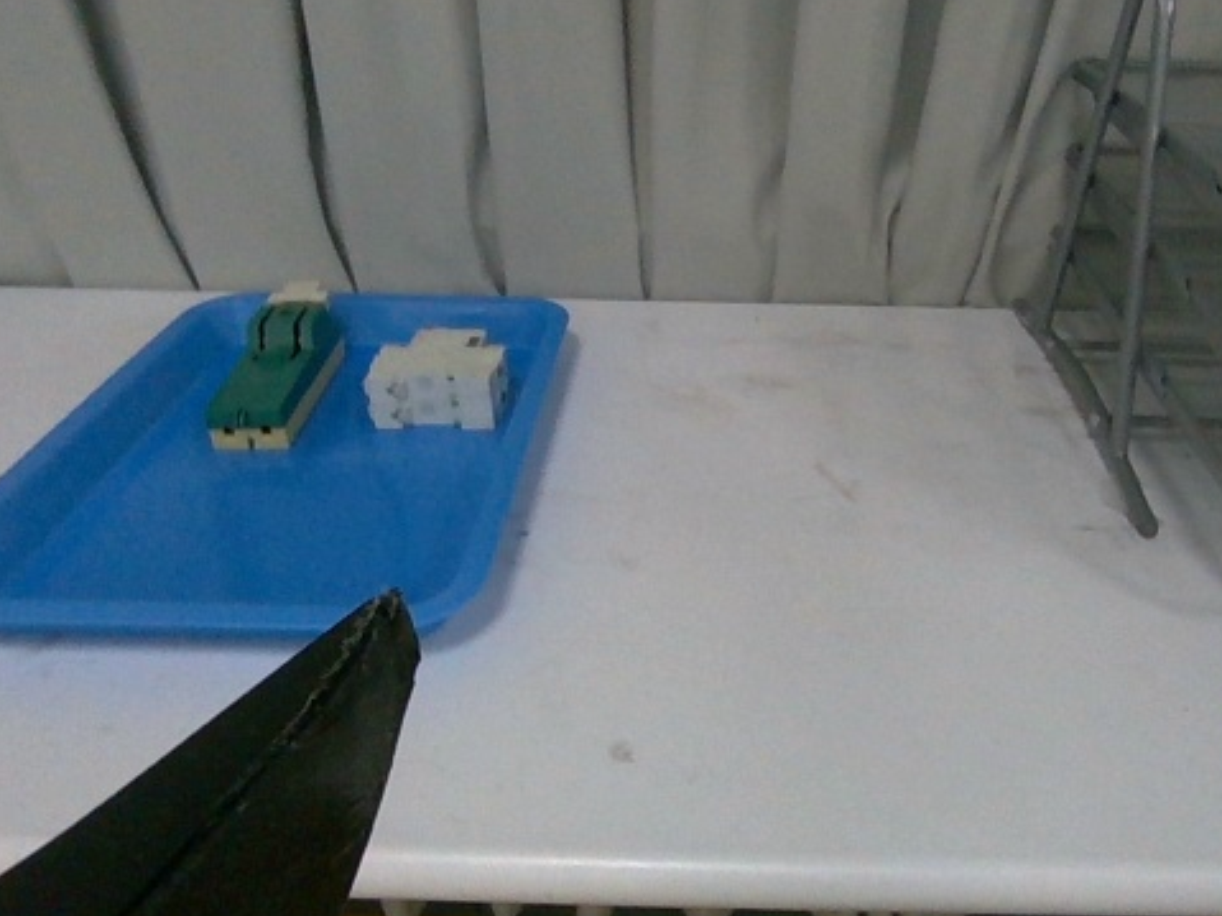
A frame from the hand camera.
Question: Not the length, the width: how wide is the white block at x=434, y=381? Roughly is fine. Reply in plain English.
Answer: 0.08 m wide.

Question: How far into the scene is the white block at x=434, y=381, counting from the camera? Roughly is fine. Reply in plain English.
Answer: Roughly 0.59 m.

